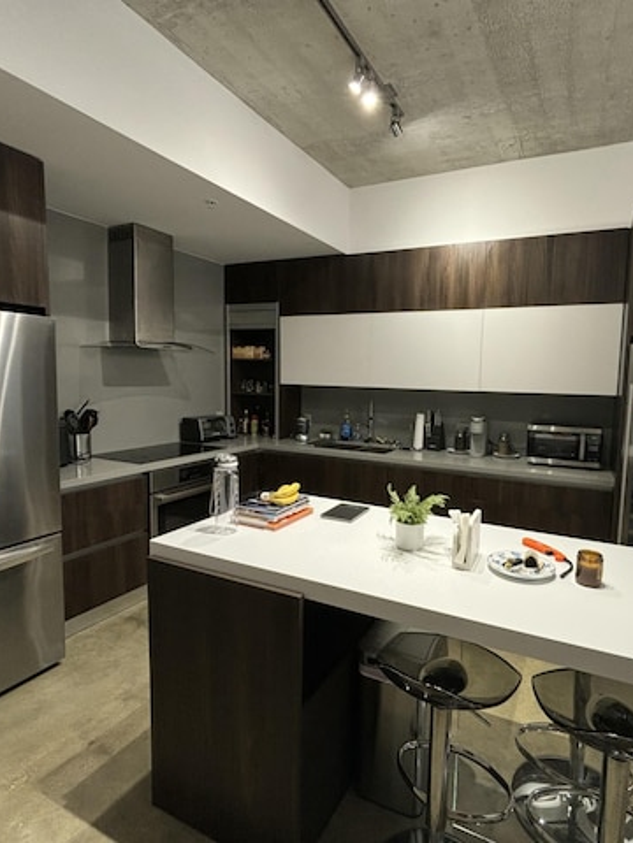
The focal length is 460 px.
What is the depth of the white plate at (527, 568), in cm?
131.2
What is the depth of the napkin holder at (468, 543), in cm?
138.2
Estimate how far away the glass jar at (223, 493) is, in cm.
170.5
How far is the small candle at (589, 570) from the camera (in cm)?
127.1
